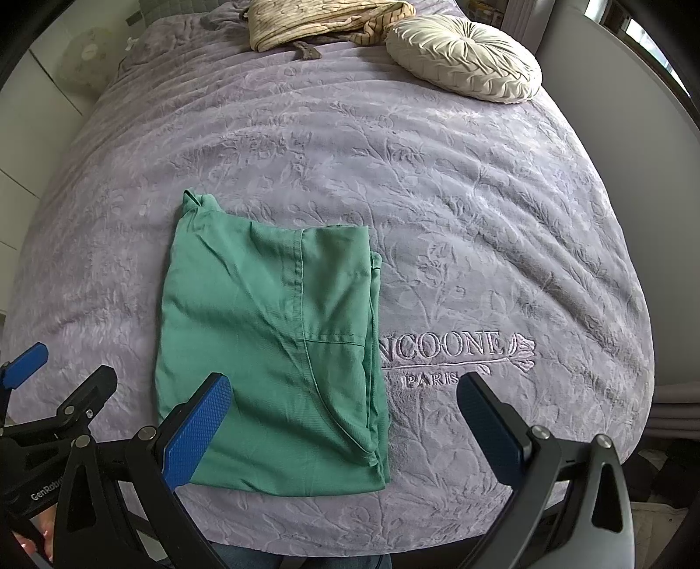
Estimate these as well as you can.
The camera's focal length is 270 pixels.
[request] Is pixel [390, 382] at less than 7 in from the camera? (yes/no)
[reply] no
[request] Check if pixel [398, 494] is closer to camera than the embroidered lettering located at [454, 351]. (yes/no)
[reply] yes
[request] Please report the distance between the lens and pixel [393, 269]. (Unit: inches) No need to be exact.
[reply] roughly 12 in
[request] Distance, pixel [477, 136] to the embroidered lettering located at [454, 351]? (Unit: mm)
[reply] roughly 353 mm
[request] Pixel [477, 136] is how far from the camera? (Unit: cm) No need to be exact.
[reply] roughly 35 cm
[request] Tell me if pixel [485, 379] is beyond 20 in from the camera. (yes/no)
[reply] no
